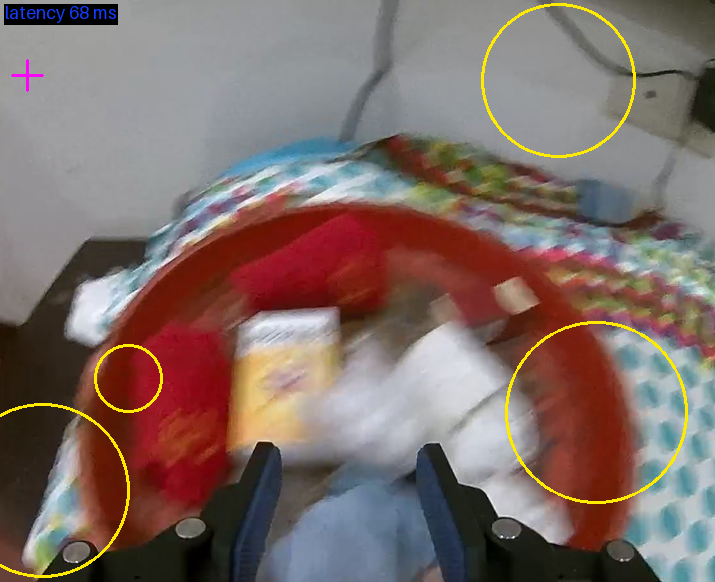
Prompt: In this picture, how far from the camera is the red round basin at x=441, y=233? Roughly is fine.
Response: 31 centimeters

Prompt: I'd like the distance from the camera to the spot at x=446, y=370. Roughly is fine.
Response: 19 centimeters

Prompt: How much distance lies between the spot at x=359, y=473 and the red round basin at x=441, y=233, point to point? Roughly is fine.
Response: 20 centimeters

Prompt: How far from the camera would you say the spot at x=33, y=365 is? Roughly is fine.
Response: 40 centimeters

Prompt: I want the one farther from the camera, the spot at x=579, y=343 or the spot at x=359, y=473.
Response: the spot at x=579, y=343

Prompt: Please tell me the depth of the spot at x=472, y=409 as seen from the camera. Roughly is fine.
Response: 17 centimeters

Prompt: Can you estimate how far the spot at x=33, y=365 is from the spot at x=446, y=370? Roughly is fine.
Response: 54 centimeters

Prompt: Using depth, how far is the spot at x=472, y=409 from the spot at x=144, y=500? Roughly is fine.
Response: 19 centimeters

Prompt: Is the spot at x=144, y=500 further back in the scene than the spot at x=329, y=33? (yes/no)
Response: no

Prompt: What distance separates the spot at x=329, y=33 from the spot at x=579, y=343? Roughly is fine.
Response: 37 centimeters

